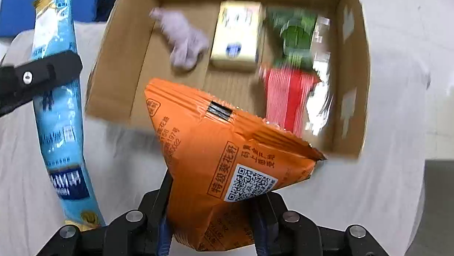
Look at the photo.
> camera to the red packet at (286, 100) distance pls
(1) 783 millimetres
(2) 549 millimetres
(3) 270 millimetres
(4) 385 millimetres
(3) 270 millimetres
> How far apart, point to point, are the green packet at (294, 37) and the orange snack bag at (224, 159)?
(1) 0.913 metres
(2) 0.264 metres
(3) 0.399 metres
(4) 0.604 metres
(2) 0.264 metres
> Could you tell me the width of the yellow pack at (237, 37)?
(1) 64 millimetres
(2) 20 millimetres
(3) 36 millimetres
(1) 64 millimetres
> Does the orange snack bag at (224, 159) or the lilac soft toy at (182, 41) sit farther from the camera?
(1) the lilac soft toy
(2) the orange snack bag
(1) the lilac soft toy
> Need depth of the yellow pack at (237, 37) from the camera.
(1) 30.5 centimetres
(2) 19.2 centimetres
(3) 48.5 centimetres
(1) 30.5 centimetres
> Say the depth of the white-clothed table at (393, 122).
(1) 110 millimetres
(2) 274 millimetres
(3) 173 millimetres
(2) 274 millimetres
